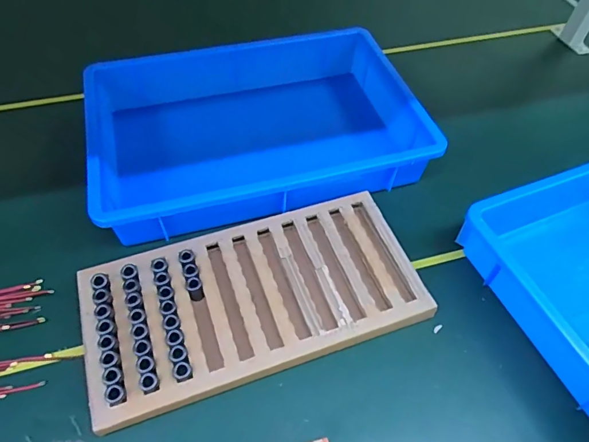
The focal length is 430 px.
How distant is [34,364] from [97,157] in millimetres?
233

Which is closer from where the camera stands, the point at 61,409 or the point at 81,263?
the point at 61,409

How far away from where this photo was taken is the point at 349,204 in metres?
0.544

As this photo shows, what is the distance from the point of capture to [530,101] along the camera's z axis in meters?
0.697

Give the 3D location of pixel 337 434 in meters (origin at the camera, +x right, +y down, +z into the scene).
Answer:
(0.041, 0.204, 0.409)

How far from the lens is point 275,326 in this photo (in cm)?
44.9

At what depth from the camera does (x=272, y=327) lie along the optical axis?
448mm

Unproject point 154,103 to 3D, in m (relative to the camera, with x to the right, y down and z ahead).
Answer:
(-0.214, -0.181, 0.659)

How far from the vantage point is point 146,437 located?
402mm

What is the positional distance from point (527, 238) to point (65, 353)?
0.539 metres

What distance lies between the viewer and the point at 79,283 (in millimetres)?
459

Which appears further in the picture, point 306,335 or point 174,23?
point 174,23

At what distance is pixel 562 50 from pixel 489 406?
67.2cm

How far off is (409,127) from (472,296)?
9.47 inches

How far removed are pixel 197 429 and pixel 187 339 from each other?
83 mm

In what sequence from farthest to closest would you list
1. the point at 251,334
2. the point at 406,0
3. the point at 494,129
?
1. the point at 406,0
2. the point at 494,129
3. the point at 251,334

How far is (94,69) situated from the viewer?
59.5cm

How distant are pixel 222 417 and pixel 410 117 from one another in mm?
439

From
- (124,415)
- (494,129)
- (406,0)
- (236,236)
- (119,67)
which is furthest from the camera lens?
(406,0)

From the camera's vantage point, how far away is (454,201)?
1.927 ft

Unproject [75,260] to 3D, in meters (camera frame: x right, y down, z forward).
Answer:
(-0.242, 0.044, 0.474)

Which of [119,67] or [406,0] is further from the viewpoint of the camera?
[406,0]

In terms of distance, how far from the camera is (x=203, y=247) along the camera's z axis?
0.497 m
